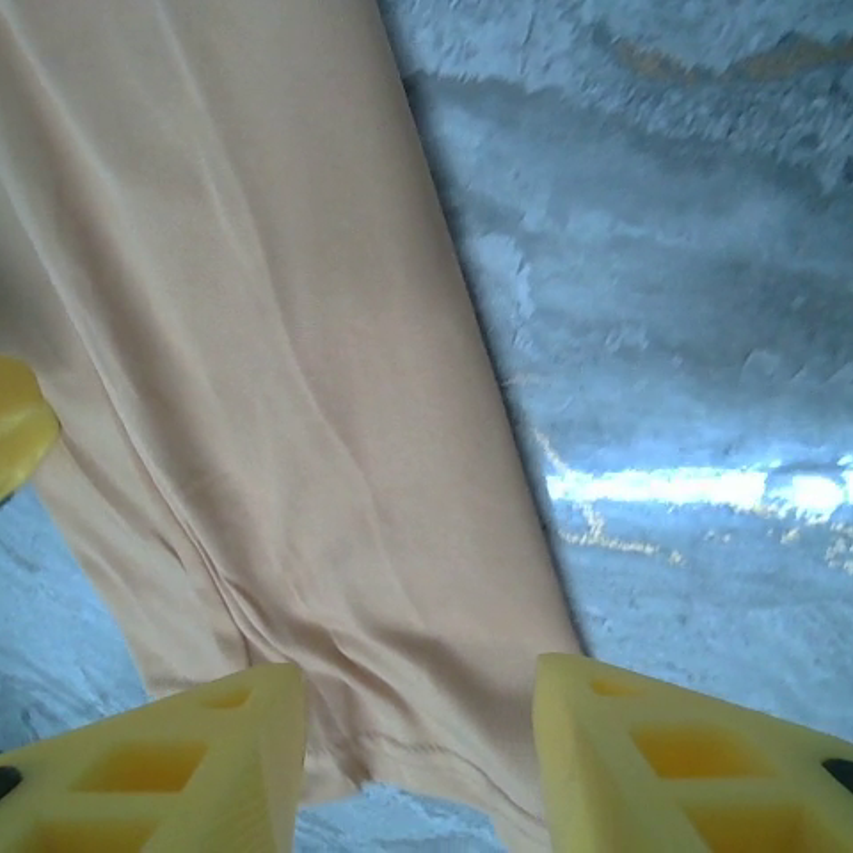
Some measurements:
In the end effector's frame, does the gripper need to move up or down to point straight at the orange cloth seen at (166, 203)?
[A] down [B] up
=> [B] up
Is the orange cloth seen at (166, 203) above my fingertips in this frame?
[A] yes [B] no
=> [A] yes
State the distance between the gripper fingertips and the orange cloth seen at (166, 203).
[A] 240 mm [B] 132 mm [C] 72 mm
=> [B] 132 mm
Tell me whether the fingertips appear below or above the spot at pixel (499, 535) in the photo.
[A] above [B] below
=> [B] below
